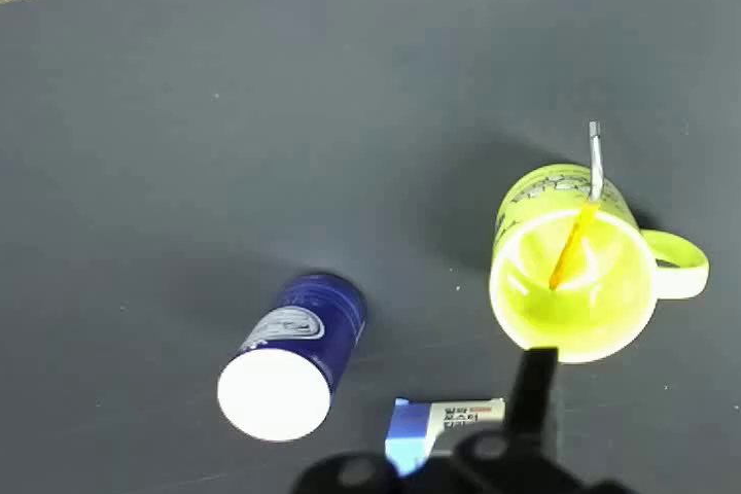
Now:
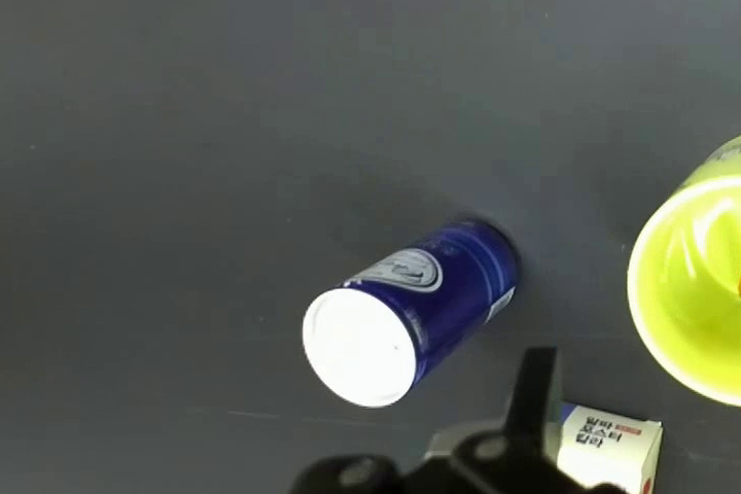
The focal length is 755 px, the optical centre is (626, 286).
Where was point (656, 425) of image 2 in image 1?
[499, 401]
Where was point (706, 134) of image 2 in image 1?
[503, 175]
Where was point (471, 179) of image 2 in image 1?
[309, 240]
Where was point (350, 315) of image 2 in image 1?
[267, 369]
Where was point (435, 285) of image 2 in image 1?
[321, 331]
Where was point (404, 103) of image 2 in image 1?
[235, 186]
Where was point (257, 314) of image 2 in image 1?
[96, 402]
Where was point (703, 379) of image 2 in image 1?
hidden
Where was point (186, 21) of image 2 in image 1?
out of view
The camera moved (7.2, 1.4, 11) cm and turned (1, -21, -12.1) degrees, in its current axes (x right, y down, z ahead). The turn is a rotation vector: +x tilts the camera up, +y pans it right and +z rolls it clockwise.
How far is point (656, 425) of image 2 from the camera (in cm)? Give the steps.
In image 1: (499, 401)
Lens distortion: small
Without the rotation = (499, 401) rotated by (-1, 21, 12.1) degrees = (754, 415)
Disparity in x = 754 - 656 = 98 px
Pixels from centre = 754 - 626 = 128 px
Depth = (focal length · move right - pixels from centre · move ahead) / disparity = (755 · 7.2 - 128 · 11) / 98 = (5436 - 1408) / 98 = 4028 / 98 = 41.1 cm
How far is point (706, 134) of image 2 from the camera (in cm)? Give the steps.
In image 1: (503, 175)
Lens distortion: small
Without the rotation = (503, 175) rotated by (-1, 21, 12.1) degrees = (806, 193)
Disparity in x = 806 - 706 = 100 px
Pixels from centre = 806 - 626 = 180 px
Depth = (focal length · move right - pixels from centre · move ahead) / disparity = (755 · 7.2 - 180 · 11) / 100 = (5436 - 1980) / 100 = 3456 / 100 = 34.6 cm
